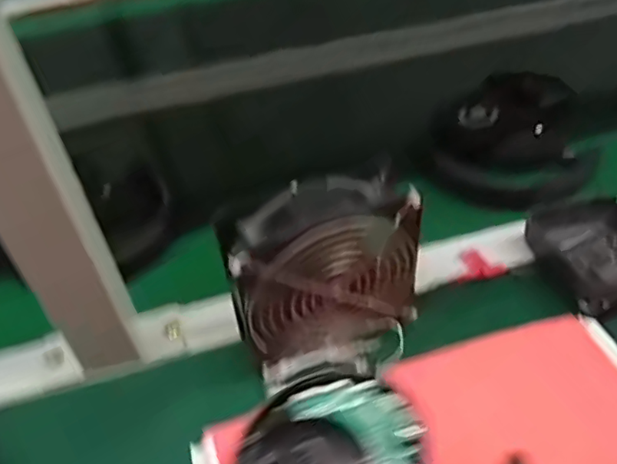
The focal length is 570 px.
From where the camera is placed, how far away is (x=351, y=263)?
0.355 metres

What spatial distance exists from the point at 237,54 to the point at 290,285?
905mm

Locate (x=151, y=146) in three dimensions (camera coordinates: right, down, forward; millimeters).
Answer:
(-284, -155, 1040)

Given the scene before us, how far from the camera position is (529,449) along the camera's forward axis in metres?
0.339

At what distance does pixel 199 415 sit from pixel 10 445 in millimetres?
119

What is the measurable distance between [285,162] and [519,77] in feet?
1.524

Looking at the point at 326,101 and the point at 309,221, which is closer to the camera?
the point at 309,221

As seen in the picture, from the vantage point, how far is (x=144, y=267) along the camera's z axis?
1.733ft

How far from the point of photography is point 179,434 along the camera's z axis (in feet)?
1.311

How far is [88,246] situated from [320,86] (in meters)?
0.650

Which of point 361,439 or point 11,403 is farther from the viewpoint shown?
point 11,403

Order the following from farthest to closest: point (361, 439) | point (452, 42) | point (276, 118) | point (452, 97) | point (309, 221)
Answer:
1. point (452, 42)
2. point (276, 118)
3. point (452, 97)
4. point (309, 221)
5. point (361, 439)

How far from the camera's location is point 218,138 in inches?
39.79

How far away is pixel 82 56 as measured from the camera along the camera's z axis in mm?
976

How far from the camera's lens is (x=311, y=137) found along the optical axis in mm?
971

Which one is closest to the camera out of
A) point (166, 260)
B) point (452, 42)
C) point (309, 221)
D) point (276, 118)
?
point (309, 221)

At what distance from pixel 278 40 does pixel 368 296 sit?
3.016ft

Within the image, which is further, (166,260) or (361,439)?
(166,260)

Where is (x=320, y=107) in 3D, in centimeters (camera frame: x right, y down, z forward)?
(1.9, -20.4, 94.1)

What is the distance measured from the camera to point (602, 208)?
46.3 cm

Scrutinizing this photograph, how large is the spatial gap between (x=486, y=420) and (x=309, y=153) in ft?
2.263

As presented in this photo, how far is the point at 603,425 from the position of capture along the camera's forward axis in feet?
1.135

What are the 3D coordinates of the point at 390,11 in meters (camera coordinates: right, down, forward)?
(0.156, -0.422, 1.097)
